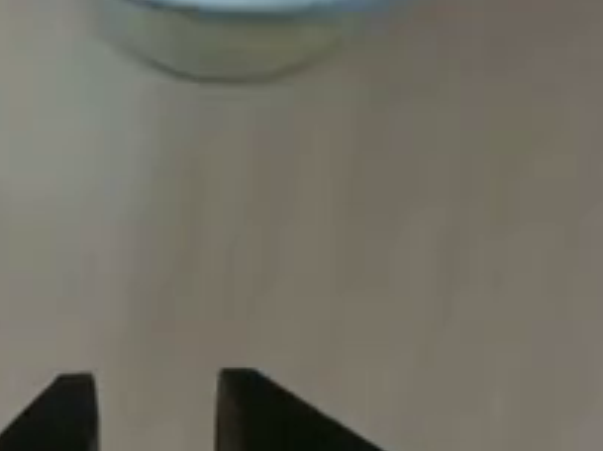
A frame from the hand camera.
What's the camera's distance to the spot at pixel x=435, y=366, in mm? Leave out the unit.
193
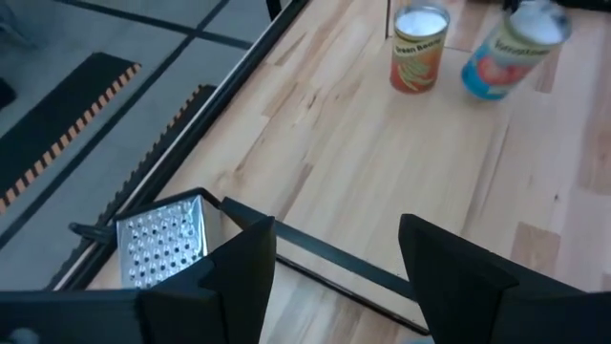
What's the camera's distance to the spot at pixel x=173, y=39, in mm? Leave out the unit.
2182
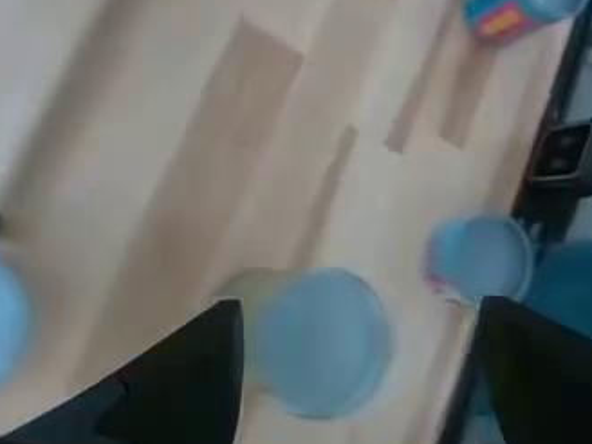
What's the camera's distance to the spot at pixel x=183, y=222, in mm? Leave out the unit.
337
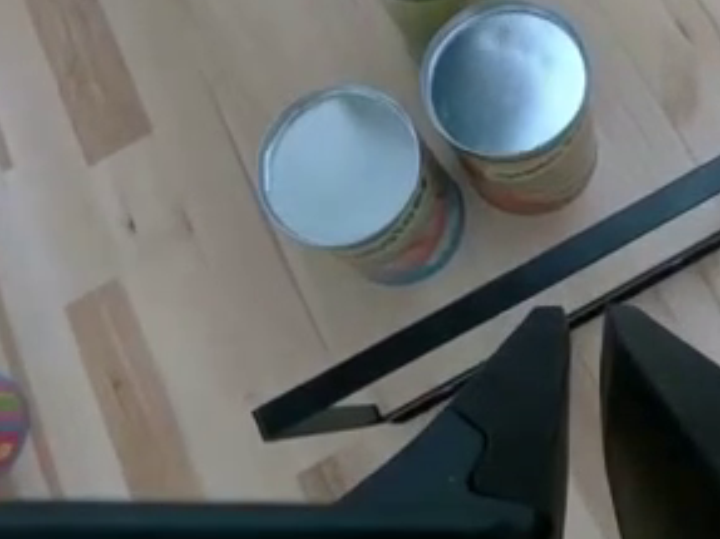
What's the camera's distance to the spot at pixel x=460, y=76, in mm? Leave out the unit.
323
